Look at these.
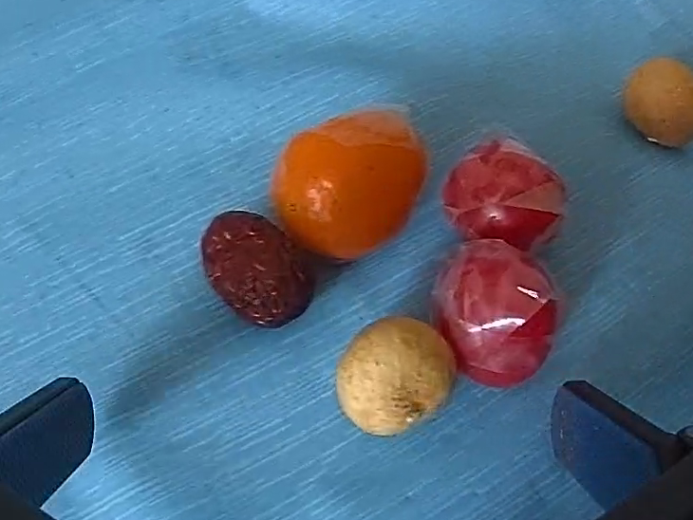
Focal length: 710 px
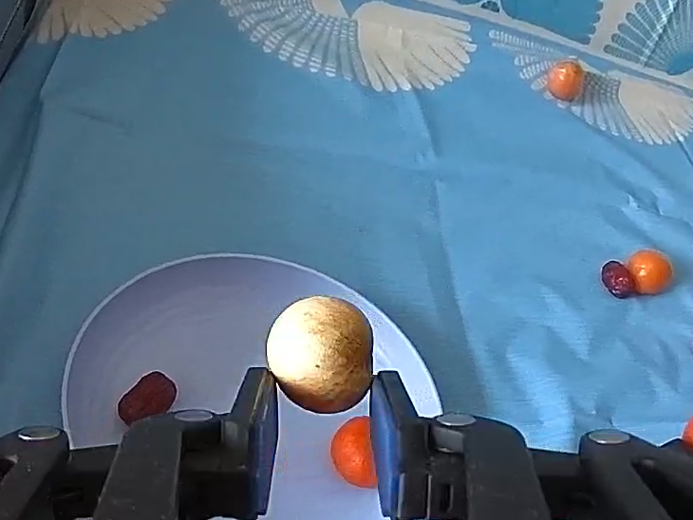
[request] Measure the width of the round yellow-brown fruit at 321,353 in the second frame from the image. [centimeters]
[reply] 2.3 cm
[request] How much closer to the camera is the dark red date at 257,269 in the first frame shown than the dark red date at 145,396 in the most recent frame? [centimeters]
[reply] 17.5 cm
